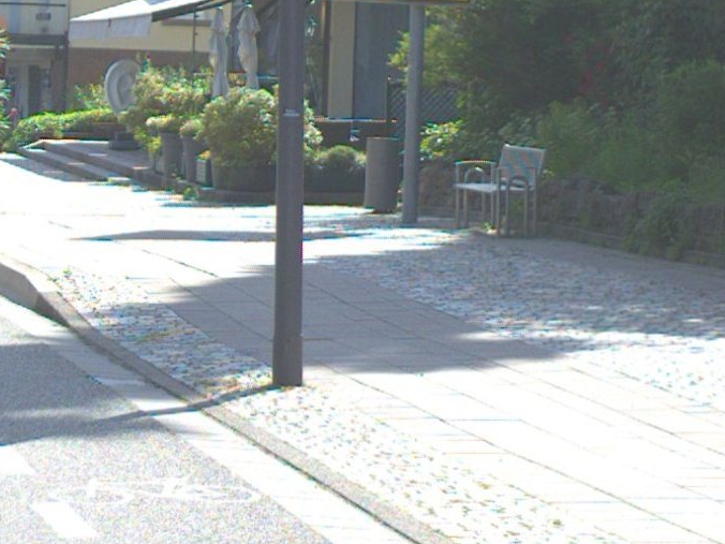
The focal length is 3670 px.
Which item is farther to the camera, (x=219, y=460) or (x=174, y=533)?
(x=219, y=460)

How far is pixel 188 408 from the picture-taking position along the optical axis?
17.4 meters

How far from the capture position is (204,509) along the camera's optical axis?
1323cm

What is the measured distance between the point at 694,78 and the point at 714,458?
1833 centimetres

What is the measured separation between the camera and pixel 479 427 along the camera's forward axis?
16.7 meters

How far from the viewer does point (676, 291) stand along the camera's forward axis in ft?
82.8

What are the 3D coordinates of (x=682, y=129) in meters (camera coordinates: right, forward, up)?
(2.90, 33.58, 1.29)

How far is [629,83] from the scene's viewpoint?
37622 millimetres

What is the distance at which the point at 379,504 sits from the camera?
13.7 m

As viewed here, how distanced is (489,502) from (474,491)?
12.9 inches

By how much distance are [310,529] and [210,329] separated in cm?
945

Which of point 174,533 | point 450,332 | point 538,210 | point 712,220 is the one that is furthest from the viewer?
point 538,210

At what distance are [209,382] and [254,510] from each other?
18.2 ft

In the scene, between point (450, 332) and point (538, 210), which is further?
point (538, 210)

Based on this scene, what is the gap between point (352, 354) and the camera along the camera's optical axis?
2036cm

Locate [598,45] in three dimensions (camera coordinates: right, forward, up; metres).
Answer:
(2.52, 39.29, 2.40)

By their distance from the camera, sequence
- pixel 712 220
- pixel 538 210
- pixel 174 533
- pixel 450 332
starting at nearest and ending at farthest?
pixel 174 533
pixel 450 332
pixel 712 220
pixel 538 210

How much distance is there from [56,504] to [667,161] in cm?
2013

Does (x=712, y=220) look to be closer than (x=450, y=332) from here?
No

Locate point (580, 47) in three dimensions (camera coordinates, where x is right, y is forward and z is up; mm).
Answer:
(2336, 39566, 2385)

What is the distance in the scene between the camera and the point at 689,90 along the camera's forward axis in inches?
1332

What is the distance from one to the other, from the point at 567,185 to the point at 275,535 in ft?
69.6

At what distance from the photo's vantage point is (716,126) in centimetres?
3190
